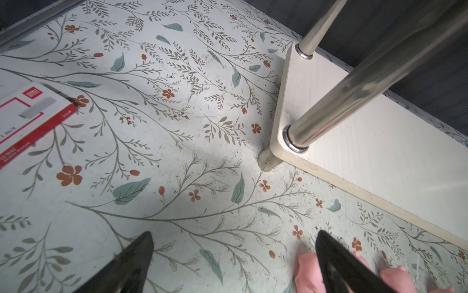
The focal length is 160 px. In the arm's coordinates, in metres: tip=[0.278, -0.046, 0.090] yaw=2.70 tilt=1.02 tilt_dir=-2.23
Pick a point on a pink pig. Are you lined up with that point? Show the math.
Pink pig: pixel (395, 277)
Going straight down, the gripper lands at: (206, 244)
Offset right in the image ≈ 0.226 m
Offset up in the image ≈ -0.034 m
Image right, in the arm's axes = (cos(yaw), sin(yaw)) = (cos(2.70), sin(2.70)) = (-0.904, 0.427)
Image up, in the arm's axes = (-sin(yaw), cos(yaw)) = (-0.427, -0.904)
Move = offset right × image right + offset up × image up = 0.226 × (-0.904, 0.427) + (-0.034) × (-0.427, -0.904) = (-0.190, 0.127) m
New position = tip + move = (0.278, -0.046) + (-0.190, 0.127) = (0.088, 0.081) m
Distance to move = √((-0.190)² + 0.127²) = 0.229 m
Lined up (within 0.02 m)? 0.229 ≥ 0.02, so no
